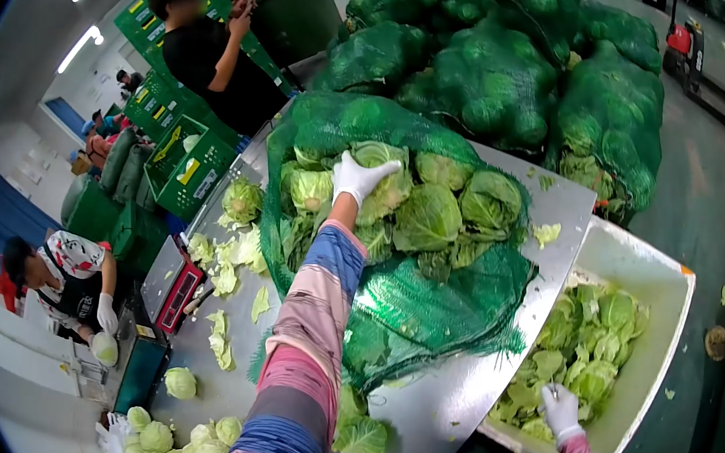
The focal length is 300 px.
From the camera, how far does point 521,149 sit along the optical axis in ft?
2.81

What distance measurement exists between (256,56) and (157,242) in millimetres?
1873

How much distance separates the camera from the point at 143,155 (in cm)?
232.9

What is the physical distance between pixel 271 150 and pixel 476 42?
78.3 centimetres

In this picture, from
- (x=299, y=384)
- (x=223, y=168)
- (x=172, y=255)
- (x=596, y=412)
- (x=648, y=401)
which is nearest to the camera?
(x=299, y=384)

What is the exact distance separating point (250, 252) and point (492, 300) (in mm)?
719

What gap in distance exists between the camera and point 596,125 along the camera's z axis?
0.59m

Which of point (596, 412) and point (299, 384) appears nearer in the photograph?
point (299, 384)

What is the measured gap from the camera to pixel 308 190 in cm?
65.5

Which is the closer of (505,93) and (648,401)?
(648,401)

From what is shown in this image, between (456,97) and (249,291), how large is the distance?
0.89 m

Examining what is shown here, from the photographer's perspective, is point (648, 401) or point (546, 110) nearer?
point (648, 401)

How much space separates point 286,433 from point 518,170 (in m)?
0.77

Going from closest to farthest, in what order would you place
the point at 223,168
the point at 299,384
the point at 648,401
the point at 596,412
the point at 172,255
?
the point at 299,384, the point at 648,401, the point at 596,412, the point at 172,255, the point at 223,168

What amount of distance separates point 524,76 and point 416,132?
0.49m

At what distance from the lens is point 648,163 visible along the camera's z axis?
54.8 cm

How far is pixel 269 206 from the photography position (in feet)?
2.44

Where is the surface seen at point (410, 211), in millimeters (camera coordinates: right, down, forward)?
(98, -32, 596)

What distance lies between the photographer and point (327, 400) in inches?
9.74

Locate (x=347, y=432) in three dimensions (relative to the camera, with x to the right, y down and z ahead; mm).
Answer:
(-49, 459, 540)

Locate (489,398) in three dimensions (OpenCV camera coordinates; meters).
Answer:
(0.252, 0.361, 0.494)

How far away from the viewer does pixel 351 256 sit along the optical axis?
15.79 inches

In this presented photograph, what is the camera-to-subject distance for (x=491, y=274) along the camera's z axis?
606 mm
